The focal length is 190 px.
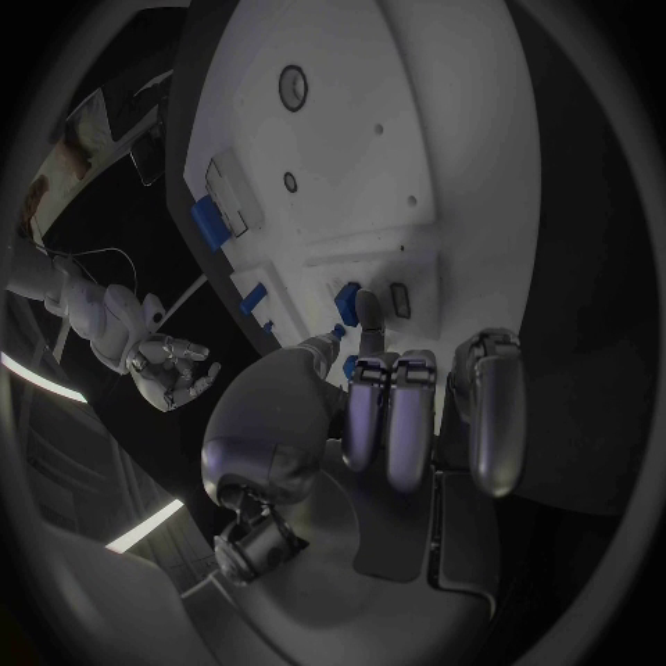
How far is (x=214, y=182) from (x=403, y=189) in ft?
0.583

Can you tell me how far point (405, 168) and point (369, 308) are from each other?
7.2 centimetres

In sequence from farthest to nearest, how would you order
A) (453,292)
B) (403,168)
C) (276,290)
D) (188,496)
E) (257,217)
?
(188,496) > (276,290) > (257,217) > (453,292) > (403,168)

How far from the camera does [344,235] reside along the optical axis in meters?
0.114

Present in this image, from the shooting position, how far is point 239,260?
0.861 feet

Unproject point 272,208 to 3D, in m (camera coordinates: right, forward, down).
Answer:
(-0.057, 0.150, -0.089)

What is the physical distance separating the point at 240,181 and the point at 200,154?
0.104 metres

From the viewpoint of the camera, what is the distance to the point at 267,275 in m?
0.210

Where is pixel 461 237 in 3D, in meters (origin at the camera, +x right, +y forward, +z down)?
(0.063, 0.079, -0.038)

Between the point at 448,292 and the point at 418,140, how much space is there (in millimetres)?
70

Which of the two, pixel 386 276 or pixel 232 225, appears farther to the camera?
pixel 232 225

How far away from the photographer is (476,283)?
0.086m

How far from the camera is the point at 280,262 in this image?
196 mm

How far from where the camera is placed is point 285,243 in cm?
17.1

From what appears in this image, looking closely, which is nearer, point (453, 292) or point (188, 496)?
point (453, 292)

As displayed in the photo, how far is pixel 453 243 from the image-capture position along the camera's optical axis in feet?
0.274

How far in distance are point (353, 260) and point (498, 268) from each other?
3.52 inches

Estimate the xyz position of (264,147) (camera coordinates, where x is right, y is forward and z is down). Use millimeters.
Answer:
(-52, 105, -107)

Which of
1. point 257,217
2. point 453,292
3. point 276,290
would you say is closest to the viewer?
point 453,292

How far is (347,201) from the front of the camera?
0.097 meters

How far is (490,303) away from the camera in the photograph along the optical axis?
8.6 cm

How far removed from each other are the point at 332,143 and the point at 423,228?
60 mm

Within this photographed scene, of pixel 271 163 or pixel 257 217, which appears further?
pixel 257 217
